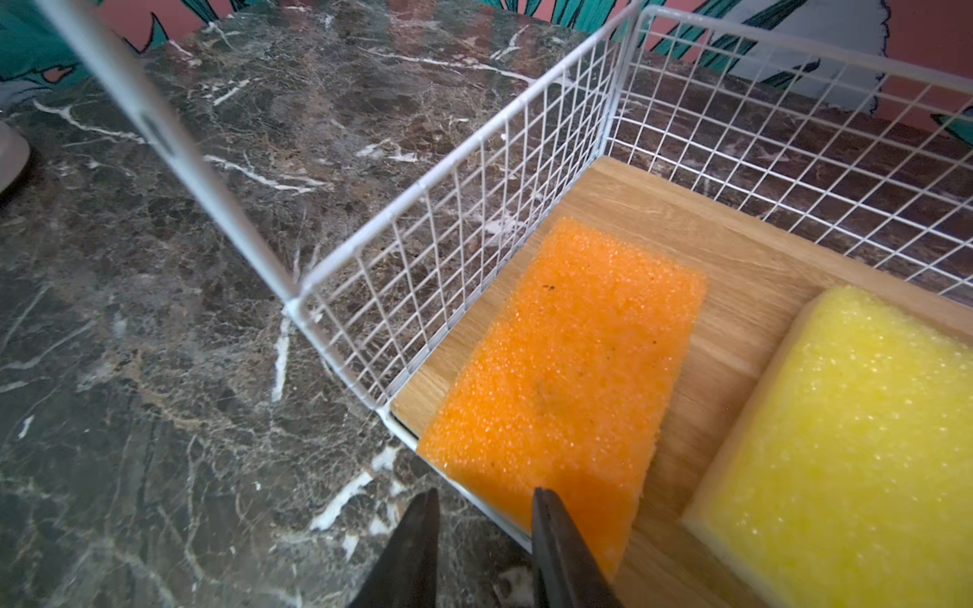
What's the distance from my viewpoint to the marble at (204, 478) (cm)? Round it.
Approximately 14 cm
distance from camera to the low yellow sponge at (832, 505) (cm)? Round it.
Approximately 10 cm
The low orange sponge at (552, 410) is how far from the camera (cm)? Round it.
Approximately 12 cm
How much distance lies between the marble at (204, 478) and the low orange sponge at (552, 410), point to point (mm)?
Approximately 143 mm
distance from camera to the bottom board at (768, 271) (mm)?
Approximately 168 mm
